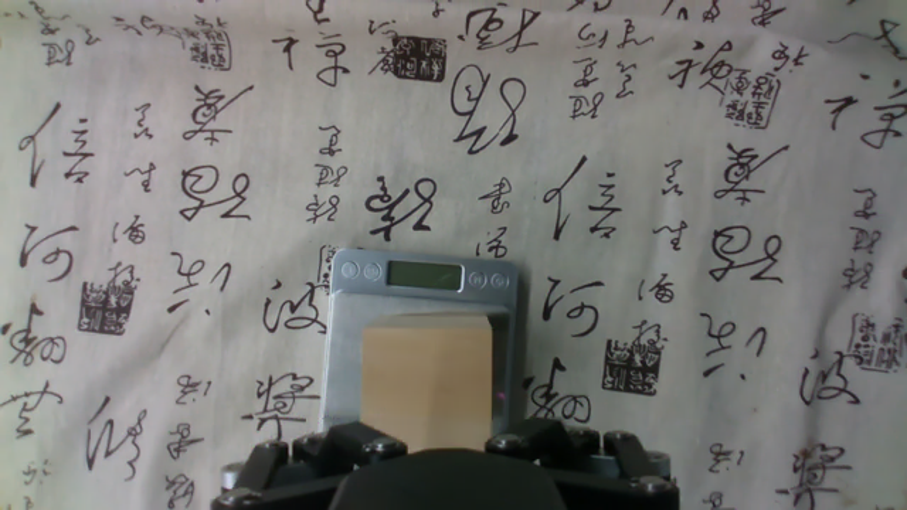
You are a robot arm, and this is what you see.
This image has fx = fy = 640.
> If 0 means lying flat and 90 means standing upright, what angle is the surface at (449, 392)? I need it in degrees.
3°.
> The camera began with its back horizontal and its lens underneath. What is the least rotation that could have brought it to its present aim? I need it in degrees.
1°.
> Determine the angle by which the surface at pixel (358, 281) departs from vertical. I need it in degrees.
86°.
